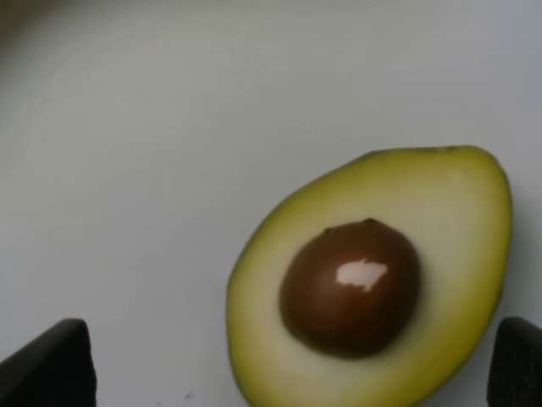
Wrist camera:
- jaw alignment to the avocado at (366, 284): Right: 0.8 in / up: 0.3 in
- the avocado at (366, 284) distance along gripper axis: 0.5 in
